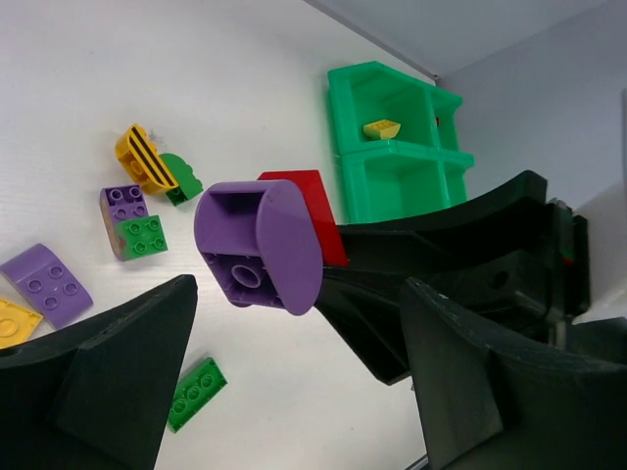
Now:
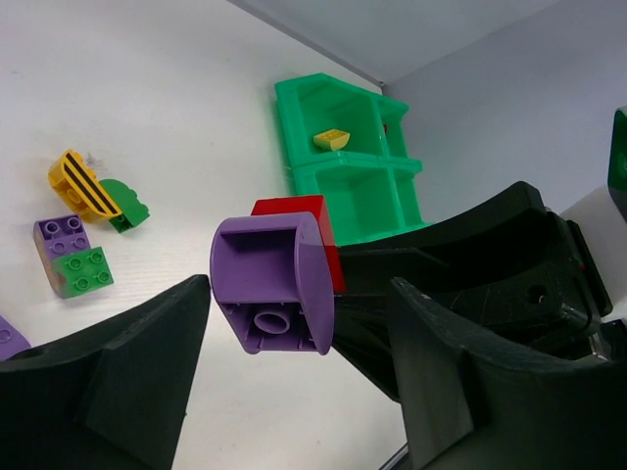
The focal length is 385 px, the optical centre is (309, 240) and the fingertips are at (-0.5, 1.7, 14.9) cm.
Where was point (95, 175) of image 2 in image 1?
[156, 149]
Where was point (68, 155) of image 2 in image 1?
[133, 128]
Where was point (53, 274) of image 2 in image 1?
[115, 238]
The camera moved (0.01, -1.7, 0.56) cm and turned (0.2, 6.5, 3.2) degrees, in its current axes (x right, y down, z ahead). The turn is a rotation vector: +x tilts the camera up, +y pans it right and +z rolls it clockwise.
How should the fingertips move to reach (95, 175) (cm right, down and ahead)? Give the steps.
Match in image 1: (156, 149)
Lens distortion: small
With the camera's turn undone = (156, 149) rotated by (-0.2, -6.5, -3.2) degrees = (98, 156)
Parallax in y = 156 - 175 = -19 px
Pixels from centre = 156 - 240 = -84 px
Depth = (focal length * move down - pixels from centre * move ahead) / parallax = (385 * (-1.7) - (-84) * 0.56) / (-19) = (-654.5 - (-47.04)) / (-19) = -607.46 / (-19) = 32.0 cm
Right of the camera ~ -18.1 cm
Down from the camera ~ -5.5 cm
From the fingertips = (right, down, depth) - fingertips = (-18.1, -5.5, 32.0) - (-0.5, 1.7, 14.9) = (-17.6, -7.2, 17.1) cm
Would the fingertips close on that exact spot? no
